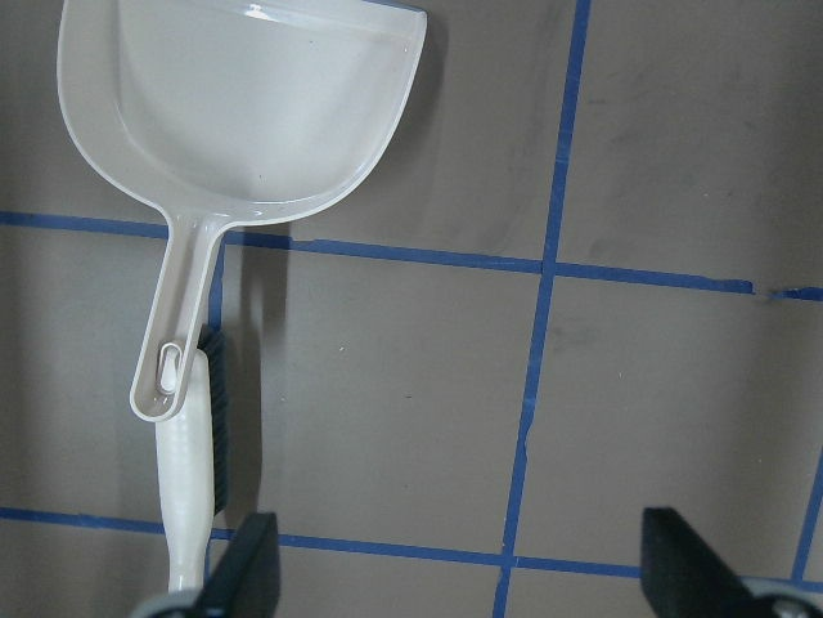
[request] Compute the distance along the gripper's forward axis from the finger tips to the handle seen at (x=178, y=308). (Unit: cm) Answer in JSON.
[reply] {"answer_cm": 22.1}
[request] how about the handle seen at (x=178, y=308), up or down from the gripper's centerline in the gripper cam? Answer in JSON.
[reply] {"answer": "up"}
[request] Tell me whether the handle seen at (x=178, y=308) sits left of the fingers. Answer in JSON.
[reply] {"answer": true}
